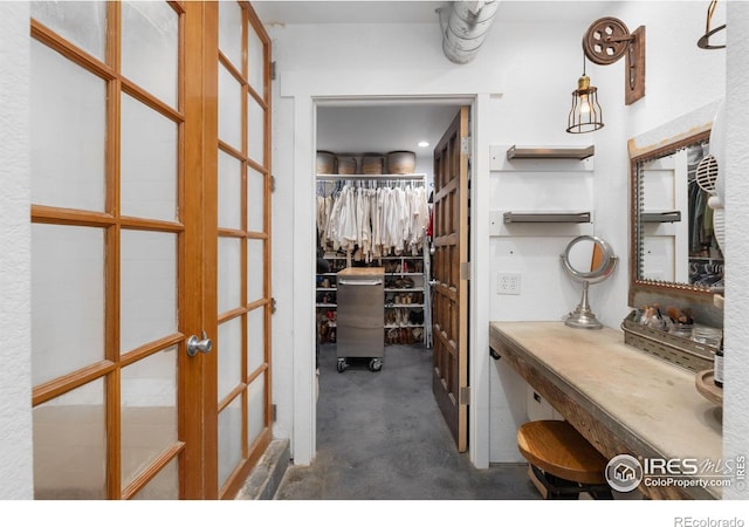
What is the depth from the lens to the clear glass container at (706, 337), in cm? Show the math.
Edge pixels: (691, 331), (721, 338)
Physical size across the line of sight ≈ 10.4 cm
Size in pixels = √((721 − 691)² + (338 − 331)²) = 31 px
Focal length ≈ 350 px
Distance from the camera = focal length × physical size ÷ size in pixels = 350 × 10.4 ÷ 31 = 117.4 cm
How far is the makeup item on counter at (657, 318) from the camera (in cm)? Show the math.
Edge pixels: (657, 304), (657, 328)
Physical size across the line of sight ≈ 9.2 cm
Size in pixels = 328 − 304 = 24 px
Distance from the camera = focal length × physical size ÷ size in pixels = 350 × 9.2 ÷ 24 = 134.2 cm
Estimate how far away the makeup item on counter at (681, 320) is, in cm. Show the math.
Edge pixels: (680, 308), (680, 336)
Physical size across the line of sight ≈ 10.4 cm
Size in pixels = 336 − 308 = 28 px
Distance from the camera = focal length × physical size ÷ size in pixels = 350 × 10.4 ÷ 28 = 130.0 cm
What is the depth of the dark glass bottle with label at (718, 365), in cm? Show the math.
Edge pixels: (721, 337), (720, 388)
Physical size across the line of sight ≈ 11.6 cm
Size in pixels = √((721 − 720)² + (388 − 337)²) = 51 px
Distance from the camera = focal length × physical size ÷ size in pixels = 350 × 11.6 ÷ 51 = 79.6 cm
